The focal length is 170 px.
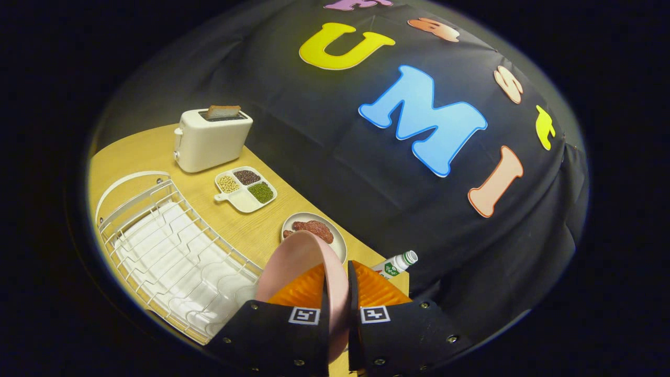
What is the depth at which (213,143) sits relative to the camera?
1.172 feet

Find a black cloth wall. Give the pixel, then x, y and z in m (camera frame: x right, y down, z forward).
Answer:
[324, 157], at (-0.051, -0.149, 0.573)

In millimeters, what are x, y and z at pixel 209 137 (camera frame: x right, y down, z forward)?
(-340, -173, 325)

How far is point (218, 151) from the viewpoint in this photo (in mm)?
405

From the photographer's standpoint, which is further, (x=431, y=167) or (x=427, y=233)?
(x=427, y=233)

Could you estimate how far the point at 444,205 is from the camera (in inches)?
20.33

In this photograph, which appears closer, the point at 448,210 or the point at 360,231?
the point at 448,210

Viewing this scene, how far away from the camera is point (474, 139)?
1.348 ft

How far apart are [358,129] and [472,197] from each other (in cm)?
48.6

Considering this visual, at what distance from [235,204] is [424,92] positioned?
69.1cm

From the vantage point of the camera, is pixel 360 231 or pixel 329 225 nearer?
pixel 329 225

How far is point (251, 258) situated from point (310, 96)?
0.59m

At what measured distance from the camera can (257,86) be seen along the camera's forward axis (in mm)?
499

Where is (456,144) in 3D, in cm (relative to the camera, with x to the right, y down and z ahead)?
(37.7, -18.7, 43.9)

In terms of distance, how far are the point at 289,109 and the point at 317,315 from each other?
65.1cm

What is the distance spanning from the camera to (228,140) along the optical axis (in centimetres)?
40.9

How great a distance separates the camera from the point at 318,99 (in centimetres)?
49.7

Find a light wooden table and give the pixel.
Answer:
[157,152]

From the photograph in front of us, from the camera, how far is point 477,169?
1.448 feet
